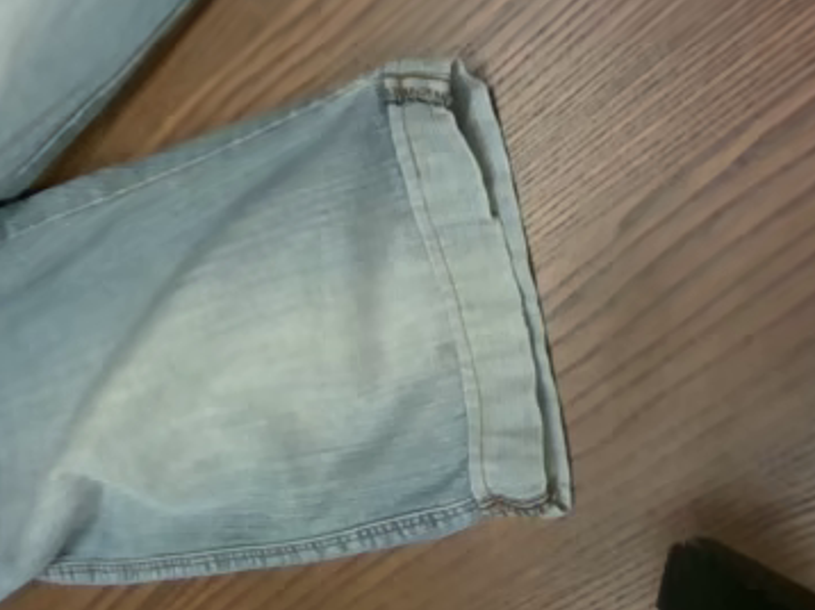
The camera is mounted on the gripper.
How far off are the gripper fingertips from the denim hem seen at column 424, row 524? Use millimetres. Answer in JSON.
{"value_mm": 247}
